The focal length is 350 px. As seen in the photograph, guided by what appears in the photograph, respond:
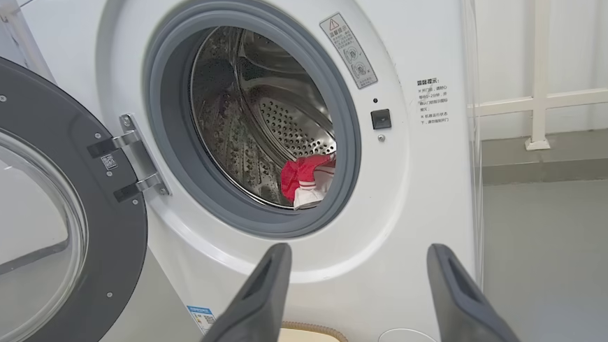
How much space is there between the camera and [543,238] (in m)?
0.74

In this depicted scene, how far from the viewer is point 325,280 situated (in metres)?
0.51

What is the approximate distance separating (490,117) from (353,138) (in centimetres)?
83.4

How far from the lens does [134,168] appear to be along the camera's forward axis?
0.56 meters

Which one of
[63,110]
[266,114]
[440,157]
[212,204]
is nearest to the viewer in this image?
[440,157]

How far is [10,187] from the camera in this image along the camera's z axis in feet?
1.45

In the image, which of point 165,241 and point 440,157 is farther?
point 165,241

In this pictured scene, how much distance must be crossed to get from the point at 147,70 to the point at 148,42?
38mm

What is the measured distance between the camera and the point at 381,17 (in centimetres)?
32.5

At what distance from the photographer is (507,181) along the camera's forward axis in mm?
994

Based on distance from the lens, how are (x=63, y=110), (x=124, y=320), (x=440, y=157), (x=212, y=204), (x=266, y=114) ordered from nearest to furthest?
(x=440, y=157) < (x=63, y=110) < (x=212, y=204) < (x=266, y=114) < (x=124, y=320)

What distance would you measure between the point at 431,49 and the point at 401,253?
9.84 inches

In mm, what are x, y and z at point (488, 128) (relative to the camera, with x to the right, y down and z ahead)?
(603, -141, 1053)

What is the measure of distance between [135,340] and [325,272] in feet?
2.05

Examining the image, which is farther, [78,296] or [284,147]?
[284,147]

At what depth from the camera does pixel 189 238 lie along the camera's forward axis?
60.2 cm

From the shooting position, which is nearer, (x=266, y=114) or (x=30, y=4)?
(x=30, y=4)

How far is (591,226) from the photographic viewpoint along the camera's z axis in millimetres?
732

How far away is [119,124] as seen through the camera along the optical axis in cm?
56.3

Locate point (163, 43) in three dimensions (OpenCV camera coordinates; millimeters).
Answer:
(-177, -161, 467)

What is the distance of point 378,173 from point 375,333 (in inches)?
10.86

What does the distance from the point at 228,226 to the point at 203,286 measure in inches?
6.45

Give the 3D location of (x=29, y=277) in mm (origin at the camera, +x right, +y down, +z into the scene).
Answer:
(-353, 138, 461)
